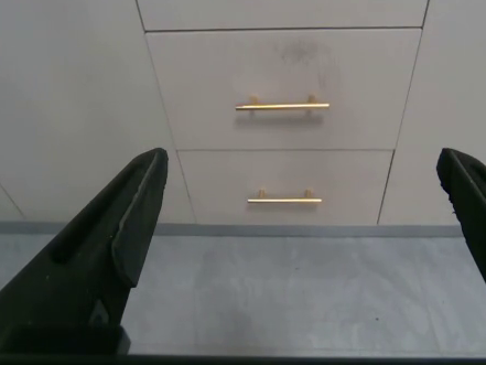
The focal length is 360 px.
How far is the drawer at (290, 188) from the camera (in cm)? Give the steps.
Real span ≈ 41.8 cm
Edge pixels: (189, 188), (384, 188)
Span in the image = 384 − 189 = 195 px
Depth = focal length × real span ÷ span in the image = 360 × 41.8 ÷ 195 = 77.2 cm
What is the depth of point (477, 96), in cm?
60.8
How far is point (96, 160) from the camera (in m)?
0.729
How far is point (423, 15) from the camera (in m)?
0.520
